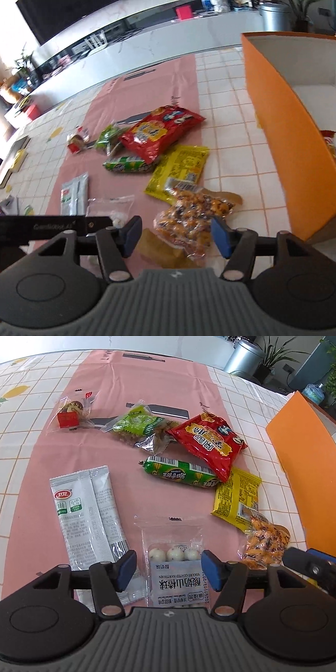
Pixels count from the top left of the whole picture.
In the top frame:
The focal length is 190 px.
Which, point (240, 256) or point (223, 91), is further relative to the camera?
point (223, 91)

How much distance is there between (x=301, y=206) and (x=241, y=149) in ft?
0.42

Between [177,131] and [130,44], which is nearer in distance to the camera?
[177,131]

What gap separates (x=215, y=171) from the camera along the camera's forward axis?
24.8cm

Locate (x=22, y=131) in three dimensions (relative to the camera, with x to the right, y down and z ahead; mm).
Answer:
(-640, -167, 659)

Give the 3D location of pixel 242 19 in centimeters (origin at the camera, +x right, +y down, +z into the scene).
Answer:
(59.9, -126.1, 117.8)

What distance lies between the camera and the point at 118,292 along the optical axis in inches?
1.86

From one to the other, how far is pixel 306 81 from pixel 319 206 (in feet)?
1.02

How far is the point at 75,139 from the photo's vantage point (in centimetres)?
36.3

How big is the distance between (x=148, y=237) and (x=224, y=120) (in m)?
0.21

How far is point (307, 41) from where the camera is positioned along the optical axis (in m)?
0.22

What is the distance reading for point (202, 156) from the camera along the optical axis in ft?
0.85

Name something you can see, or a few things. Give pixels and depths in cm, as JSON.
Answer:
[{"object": "orange box", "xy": [283, 116], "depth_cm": 16.3}]

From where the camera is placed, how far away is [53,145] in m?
0.45

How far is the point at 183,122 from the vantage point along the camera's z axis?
286mm

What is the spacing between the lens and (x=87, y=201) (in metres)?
0.29

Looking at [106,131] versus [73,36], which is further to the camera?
[73,36]

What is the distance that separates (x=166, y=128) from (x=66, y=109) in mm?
445
